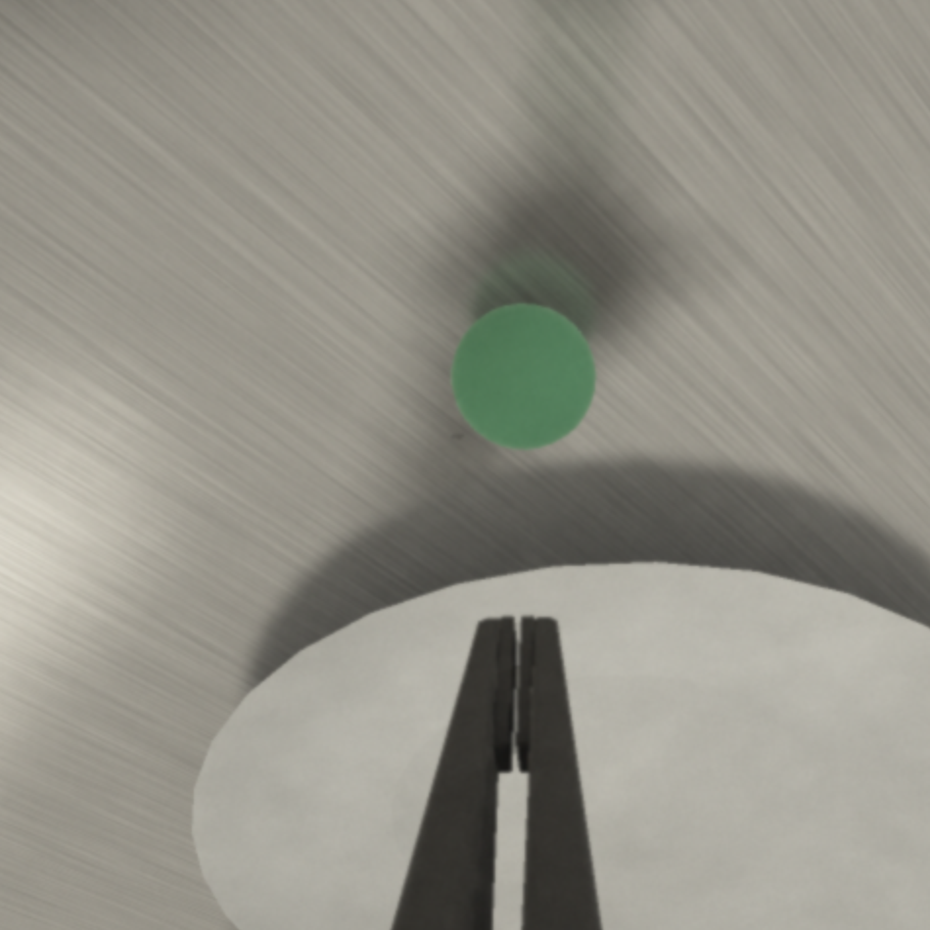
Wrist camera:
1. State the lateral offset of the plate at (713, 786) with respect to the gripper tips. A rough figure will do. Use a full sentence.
Centering the tool tip on the plate calls for a sideways translation of 51 millimetres right.
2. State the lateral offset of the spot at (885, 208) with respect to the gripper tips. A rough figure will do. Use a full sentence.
Centering the tool tip on the spot at (885, 208) calls for a sideways translation of 69 millimetres right.
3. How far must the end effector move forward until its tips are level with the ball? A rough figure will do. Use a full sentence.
The forward offset of the ball from the gripper's fingertips along the tool axis is 43 millimetres.
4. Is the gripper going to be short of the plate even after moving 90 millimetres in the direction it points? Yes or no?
no
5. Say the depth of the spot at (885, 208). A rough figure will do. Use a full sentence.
Judging by eye, the spot at (885, 208) is 157 millimetres from the camera.
